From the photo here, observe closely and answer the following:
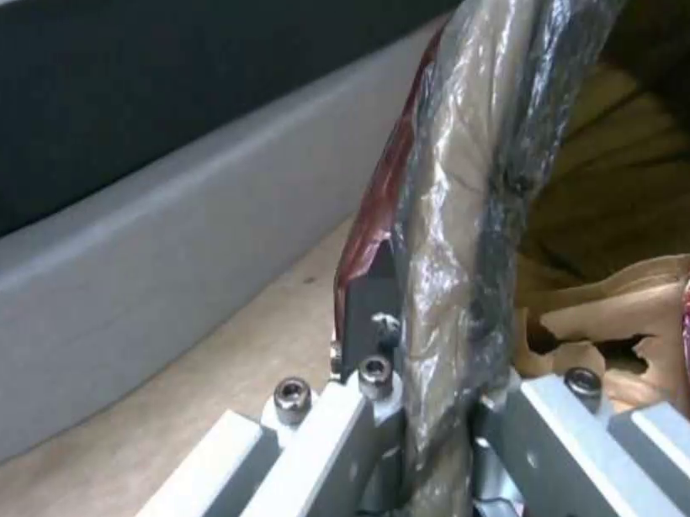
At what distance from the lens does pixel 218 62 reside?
399mm

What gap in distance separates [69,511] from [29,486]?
55 millimetres

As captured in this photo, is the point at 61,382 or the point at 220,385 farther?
the point at 220,385

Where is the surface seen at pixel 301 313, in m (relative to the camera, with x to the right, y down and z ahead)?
(-0.056, 0.054, 0.543)

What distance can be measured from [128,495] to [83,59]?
0.312 meters

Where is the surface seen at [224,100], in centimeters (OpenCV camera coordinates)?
(-12.3, -12.1, 42.1)

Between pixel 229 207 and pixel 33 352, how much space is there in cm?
20.7

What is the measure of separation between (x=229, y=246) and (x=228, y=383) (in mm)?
119

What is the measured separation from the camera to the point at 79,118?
343 mm

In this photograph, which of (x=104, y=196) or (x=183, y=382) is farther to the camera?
(x=183, y=382)

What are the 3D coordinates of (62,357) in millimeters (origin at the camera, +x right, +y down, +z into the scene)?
(-273, 72, 398)

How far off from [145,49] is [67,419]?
0.996ft

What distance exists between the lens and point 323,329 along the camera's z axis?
51.9 centimetres

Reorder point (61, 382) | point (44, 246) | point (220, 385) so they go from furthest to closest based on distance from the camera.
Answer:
point (220, 385)
point (61, 382)
point (44, 246)

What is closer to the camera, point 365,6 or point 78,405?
point 78,405

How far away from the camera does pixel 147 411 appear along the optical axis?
0.463 metres

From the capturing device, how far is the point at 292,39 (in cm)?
44.4

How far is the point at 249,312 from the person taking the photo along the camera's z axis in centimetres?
53.4

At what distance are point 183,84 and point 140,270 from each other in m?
0.143

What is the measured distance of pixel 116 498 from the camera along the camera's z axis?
1.359 feet

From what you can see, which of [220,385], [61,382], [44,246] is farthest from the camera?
[220,385]

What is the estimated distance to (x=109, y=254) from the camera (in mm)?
381

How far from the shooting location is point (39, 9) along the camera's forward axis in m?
0.295
